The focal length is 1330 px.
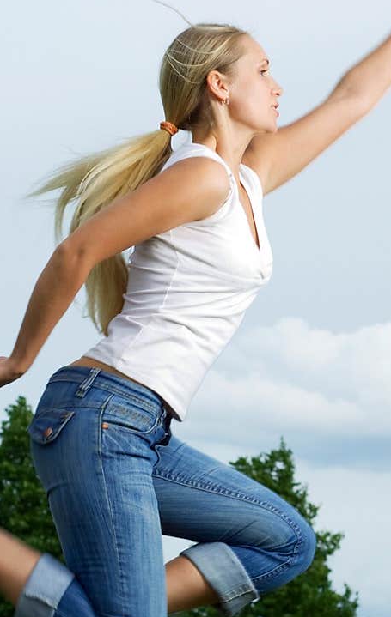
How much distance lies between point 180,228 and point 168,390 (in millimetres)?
549

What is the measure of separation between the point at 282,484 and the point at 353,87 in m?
34.3

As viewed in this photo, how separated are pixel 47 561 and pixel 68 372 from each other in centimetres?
65

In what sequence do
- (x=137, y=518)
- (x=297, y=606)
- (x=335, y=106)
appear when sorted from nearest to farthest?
1. (x=137, y=518)
2. (x=335, y=106)
3. (x=297, y=606)

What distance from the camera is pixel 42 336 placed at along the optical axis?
4.36 meters

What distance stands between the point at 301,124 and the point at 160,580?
203cm

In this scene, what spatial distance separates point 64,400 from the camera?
438 centimetres

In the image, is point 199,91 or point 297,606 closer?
point 199,91

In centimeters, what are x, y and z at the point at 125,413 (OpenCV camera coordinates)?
(-23, 34, 433)

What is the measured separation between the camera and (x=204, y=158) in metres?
4.51

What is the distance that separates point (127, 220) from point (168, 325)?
16.7 inches

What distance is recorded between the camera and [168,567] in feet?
15.9

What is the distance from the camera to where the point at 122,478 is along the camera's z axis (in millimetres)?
4309

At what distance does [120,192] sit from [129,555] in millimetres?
1306

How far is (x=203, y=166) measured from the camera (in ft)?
14.6

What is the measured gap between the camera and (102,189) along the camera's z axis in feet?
15.6

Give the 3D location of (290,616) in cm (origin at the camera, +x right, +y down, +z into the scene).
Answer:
(270, 883, 3775)

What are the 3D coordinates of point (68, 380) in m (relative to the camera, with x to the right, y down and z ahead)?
(-0.42, 0.24, 4.44)

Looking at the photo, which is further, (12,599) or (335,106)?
(335,106)

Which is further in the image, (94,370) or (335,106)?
(335,106)

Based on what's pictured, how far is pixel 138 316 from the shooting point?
4520mm

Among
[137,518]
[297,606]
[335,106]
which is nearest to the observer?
[137,518]

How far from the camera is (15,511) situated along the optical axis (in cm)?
3615
